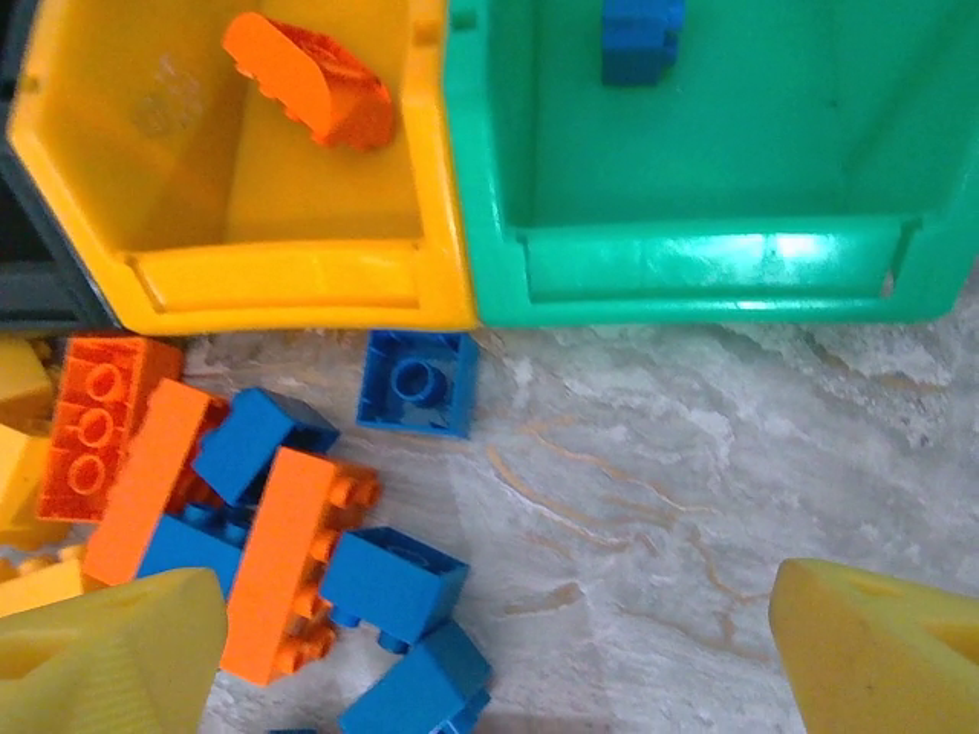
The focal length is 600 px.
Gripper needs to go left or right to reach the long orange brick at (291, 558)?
left

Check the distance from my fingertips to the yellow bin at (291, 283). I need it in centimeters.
12.2 centimeters

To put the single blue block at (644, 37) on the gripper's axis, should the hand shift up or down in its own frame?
up

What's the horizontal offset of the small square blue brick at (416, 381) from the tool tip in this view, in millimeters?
left 24 millimeters

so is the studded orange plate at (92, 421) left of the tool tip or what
yep

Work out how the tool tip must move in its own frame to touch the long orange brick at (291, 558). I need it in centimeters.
left 5.7 centimeters / down 4.9 centimeters / forward 6.0 centimeters

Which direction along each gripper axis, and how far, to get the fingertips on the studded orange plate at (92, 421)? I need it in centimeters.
left 13.9 centimeters / down 3.2 centimeters / forward 10.9 centimeters

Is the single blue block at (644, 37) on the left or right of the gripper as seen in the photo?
right

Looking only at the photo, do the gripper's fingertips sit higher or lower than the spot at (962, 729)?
higher

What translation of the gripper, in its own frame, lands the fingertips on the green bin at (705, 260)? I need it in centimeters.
right 5.4 centimeters / up 3.2 centimeters / forward 7.9 centimeters

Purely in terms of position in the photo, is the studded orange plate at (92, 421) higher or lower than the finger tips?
higher

